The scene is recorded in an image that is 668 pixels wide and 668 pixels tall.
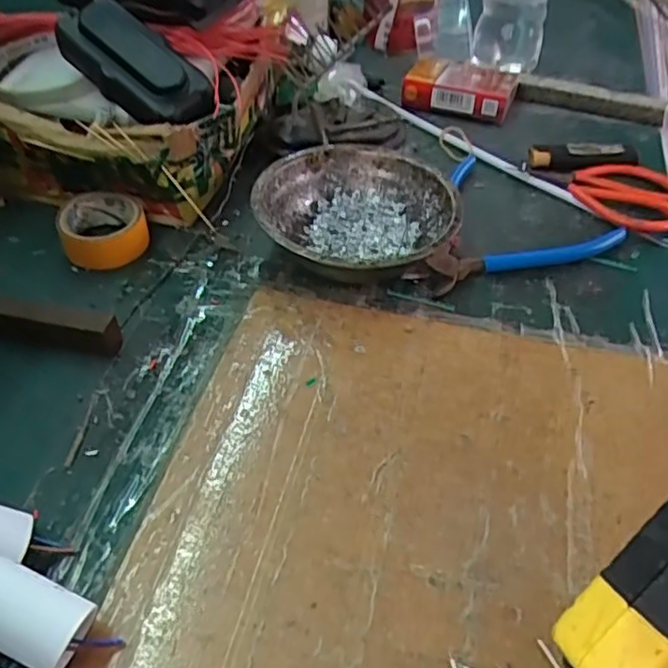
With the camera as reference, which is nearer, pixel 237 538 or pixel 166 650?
pixel 166 650

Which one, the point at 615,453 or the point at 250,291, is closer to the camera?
the point at 615,453

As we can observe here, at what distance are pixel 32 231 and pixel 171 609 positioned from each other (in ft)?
0.941

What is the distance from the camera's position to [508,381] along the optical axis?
35.3 cm

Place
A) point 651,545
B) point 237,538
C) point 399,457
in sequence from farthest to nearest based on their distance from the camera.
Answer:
point 399,457 → point 237,538 → point 651,545

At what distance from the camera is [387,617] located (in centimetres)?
26.6

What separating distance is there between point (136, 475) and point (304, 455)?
0.267 ft

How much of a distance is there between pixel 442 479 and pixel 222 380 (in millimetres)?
125

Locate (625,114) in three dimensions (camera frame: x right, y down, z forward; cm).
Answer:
(25.0, -18.8, 56.1)

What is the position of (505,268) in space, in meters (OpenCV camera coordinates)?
(0.109, -0.041, 0.416)

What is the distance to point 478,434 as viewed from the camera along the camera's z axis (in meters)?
0.329

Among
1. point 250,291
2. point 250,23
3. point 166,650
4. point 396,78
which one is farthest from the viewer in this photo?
point 396,78

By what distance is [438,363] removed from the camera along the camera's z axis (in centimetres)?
36.1

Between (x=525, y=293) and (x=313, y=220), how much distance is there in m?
0.147

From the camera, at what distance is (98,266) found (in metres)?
0.413

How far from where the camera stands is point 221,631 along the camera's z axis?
10.26 inches

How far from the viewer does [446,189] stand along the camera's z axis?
417 millimetres

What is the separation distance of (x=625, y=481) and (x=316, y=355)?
0.550ft

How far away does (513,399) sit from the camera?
345 mm

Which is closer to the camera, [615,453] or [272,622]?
[272,622]

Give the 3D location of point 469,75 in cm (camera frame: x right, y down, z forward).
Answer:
(12.0, -22.9, 57.9)

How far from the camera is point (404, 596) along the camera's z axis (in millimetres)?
272

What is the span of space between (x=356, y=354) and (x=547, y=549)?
0.140 metres
